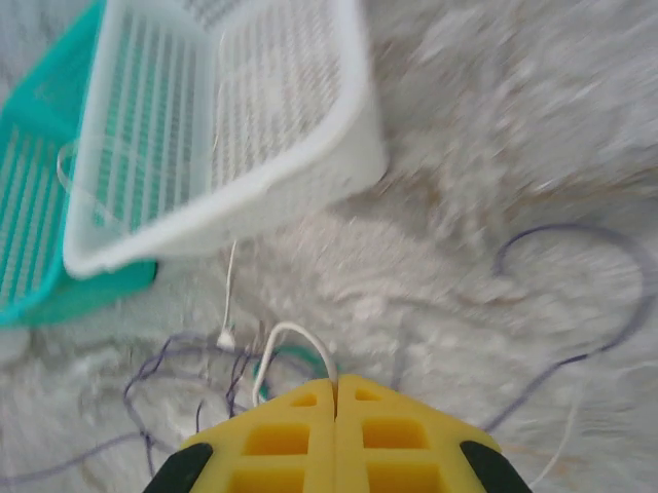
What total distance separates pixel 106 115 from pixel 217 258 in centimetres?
16.0

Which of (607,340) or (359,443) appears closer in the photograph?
(359,443)

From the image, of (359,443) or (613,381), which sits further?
(613,381)

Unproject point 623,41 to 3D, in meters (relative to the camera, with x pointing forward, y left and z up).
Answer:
(0.218, -0.161, 0.113)

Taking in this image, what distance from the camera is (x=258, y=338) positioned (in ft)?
1.00

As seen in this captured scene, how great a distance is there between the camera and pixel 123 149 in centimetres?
35.2

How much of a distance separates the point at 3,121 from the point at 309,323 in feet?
1.76

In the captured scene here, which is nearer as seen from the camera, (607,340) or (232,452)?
(232,452)

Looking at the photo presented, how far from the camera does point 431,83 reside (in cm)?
28.3

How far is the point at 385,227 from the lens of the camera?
271 millimetres

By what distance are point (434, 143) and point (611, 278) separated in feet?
0.43

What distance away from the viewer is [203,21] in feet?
1.48

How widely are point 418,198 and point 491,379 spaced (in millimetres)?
117

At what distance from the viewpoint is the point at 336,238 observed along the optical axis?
11.45 inches

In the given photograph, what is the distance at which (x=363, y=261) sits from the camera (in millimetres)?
273

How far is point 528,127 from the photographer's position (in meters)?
0.23

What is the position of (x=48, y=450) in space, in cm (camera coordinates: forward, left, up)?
(42.8, 30.3, -21.9)

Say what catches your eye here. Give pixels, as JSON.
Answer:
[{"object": "thin white wire", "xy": [320, 346]}]
